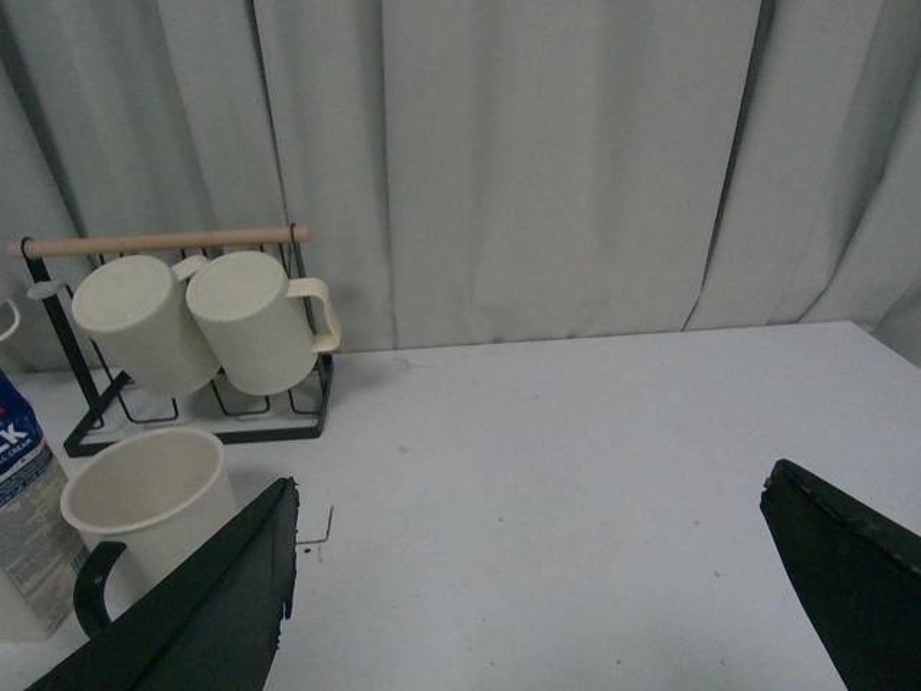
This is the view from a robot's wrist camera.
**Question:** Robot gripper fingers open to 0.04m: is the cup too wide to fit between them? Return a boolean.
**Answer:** true

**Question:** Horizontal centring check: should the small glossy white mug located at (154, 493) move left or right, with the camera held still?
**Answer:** right

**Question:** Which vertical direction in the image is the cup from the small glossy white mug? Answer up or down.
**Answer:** up

